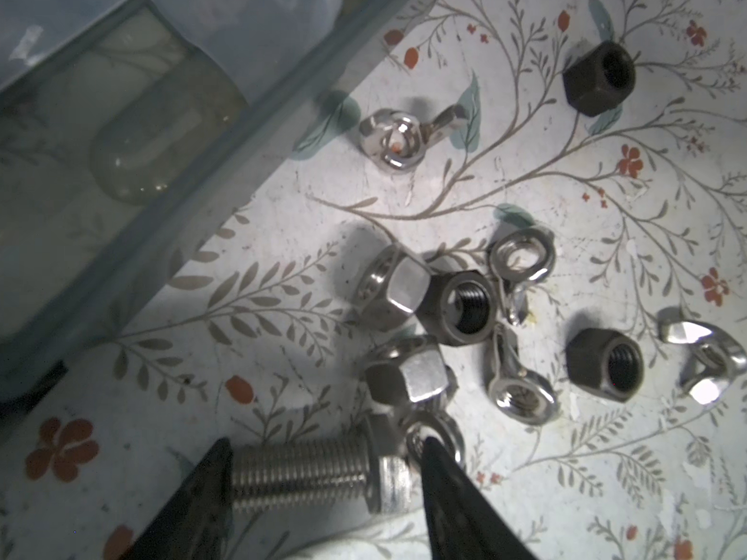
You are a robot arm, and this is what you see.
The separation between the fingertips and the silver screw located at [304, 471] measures 8 mm.
